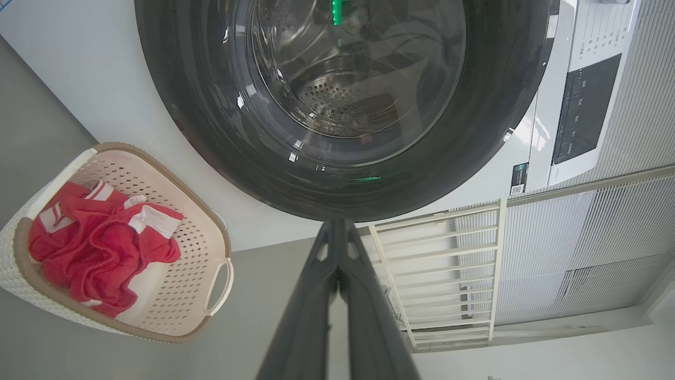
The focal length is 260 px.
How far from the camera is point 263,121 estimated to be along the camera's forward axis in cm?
45.8

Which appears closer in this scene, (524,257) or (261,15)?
(261,15)

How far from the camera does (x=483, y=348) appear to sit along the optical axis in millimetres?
2183

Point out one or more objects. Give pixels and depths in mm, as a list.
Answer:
- white railing [448,264]: 1791 mm
- door [211,122]: 407 mm

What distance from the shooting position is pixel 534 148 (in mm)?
431

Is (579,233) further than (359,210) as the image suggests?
Yes

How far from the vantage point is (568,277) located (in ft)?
6.264

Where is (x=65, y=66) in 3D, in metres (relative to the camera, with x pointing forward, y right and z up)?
(0.418, -0.478, 0.236)

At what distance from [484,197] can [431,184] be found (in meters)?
0.135

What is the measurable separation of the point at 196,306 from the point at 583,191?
2020 millimetres

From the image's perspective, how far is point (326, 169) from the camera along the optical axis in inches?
18.72

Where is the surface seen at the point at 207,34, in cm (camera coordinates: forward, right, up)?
(35.8, -18.7, 23.8)

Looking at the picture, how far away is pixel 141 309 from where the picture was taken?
1.443 feet

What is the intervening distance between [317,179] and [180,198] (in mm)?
272

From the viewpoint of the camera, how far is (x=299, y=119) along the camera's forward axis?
1.532 ft

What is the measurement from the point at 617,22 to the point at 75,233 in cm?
83.5

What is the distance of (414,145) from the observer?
16.64 inches
